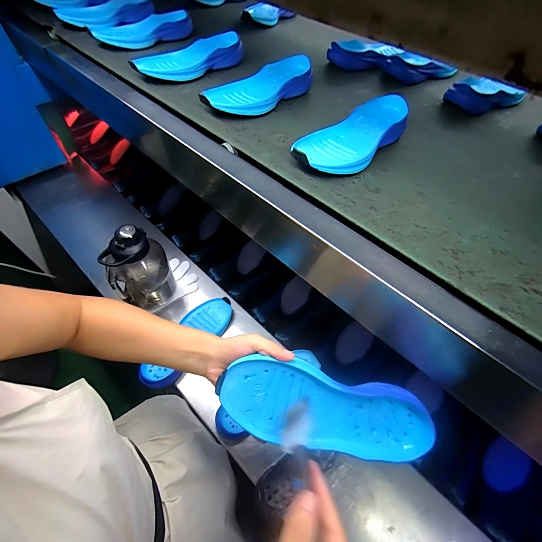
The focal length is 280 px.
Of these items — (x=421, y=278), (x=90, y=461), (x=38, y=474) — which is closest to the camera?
(x=38, y=474)

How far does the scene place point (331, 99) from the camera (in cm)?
56.0

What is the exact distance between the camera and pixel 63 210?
0.828 metres

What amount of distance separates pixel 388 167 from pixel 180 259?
56.2cm

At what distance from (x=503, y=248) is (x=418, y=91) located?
0.440 meters

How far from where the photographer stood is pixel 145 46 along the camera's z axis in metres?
0.593

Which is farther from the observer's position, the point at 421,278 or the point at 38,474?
the point at 421,278

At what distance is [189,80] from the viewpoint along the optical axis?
0.536 metres

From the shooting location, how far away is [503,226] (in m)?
0.375

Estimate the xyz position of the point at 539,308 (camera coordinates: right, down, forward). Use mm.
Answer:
(288, 40, 301)

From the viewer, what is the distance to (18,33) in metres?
0.635

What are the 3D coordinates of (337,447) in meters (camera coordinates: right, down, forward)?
(0.076, 0.202, 0.322)

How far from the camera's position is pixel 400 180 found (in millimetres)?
417

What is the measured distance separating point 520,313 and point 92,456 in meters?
0.418

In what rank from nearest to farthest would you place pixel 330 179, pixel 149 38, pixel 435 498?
pixel 330 179 → pixel 435 498 → pixel 149 38

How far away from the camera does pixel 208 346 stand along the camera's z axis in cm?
34.3

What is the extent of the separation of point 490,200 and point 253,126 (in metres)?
0.379

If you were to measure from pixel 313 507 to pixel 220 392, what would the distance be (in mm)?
137

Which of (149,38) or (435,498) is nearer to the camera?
(435,498)

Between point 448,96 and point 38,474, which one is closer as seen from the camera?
point 38,474

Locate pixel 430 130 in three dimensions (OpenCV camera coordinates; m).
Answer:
(0.292, -0.256, 0.513)

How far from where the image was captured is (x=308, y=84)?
54.9 centimetres

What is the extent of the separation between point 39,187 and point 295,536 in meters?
1.114
